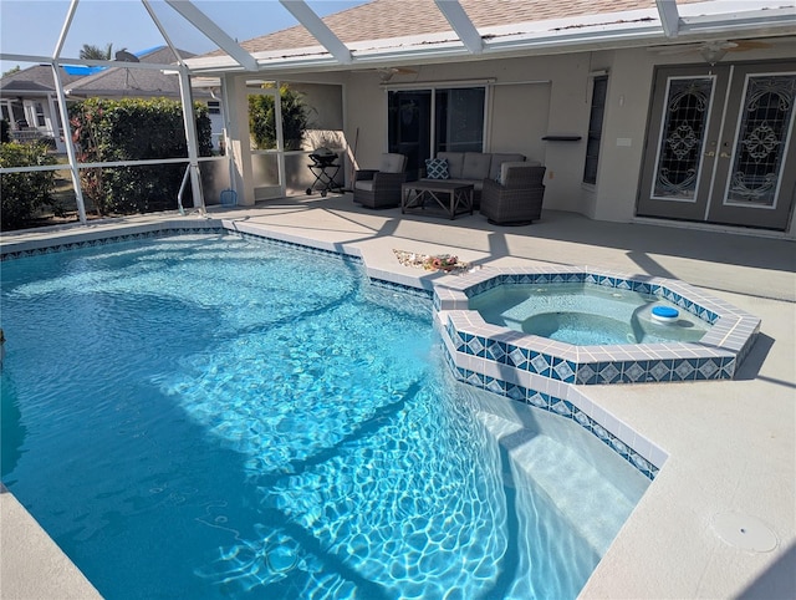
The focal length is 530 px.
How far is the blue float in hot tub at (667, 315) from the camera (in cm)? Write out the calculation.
Edges: (651, 311), (679, 316)
Physical size ≈ 27.4 cm
Size in pixels = sqrt((679 - 651)^2 + (316 - 311)^2) = 28 px
Depth = focal length * physical size / size in pixels = 530 * 27.4 / 28 = 518.6 cm
